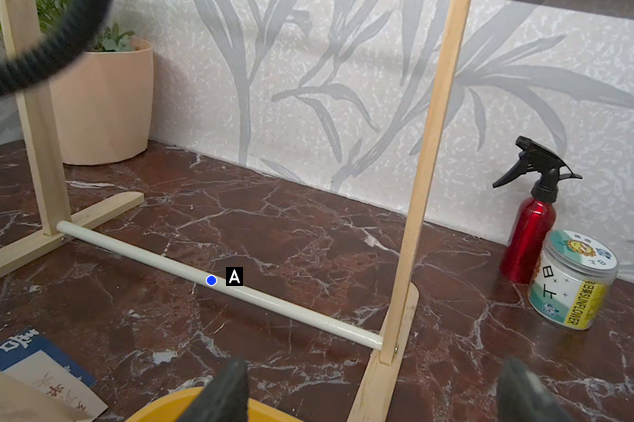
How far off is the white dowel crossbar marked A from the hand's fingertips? 36 centimeters
